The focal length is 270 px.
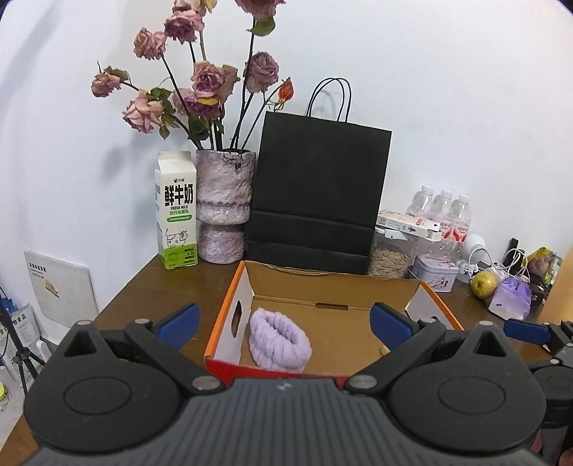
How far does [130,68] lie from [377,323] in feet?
2.52

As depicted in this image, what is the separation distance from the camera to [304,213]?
525 millimetres

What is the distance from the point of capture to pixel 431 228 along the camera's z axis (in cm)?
49.7

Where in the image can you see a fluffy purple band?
(280,339)

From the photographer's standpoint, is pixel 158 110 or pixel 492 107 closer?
pixel 158 110

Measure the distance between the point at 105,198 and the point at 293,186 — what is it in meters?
0.54

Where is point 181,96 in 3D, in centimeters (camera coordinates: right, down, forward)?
(-19.8, -27.2, 43.1)

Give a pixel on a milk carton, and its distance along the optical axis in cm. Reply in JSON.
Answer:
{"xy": [176, 212], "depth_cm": 48.0}

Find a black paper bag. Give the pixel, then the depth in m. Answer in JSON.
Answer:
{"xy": [315, 201], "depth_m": 0.517}

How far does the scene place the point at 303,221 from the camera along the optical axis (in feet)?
1.74

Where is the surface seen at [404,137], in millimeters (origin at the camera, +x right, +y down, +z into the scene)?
(286, -243, 564)

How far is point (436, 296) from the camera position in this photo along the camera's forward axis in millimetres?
383

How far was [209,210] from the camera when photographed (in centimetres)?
50.8

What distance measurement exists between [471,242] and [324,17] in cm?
68.1

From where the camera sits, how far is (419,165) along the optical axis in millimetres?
585

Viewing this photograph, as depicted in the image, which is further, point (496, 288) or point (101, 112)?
point (101, 112)

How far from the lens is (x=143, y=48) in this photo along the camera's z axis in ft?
1.10

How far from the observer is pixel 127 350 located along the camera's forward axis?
0.260 ft

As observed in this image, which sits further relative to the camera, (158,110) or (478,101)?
(478,101)

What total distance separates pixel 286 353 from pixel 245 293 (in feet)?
0.49
